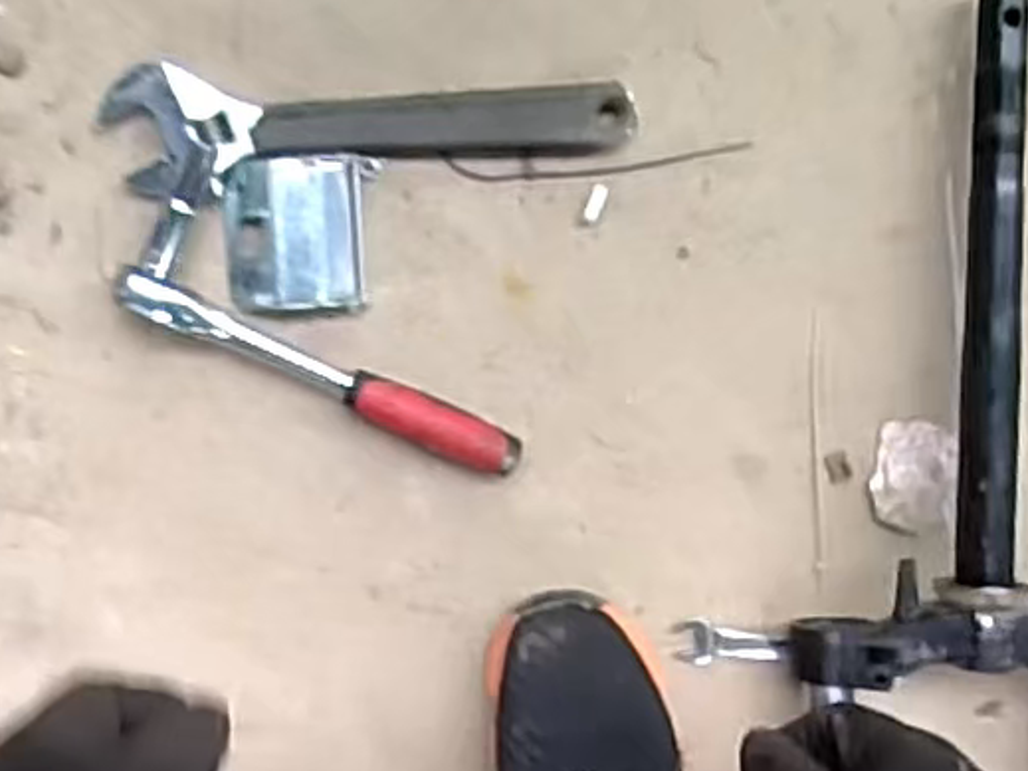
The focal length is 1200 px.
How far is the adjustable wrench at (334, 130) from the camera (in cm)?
66.8
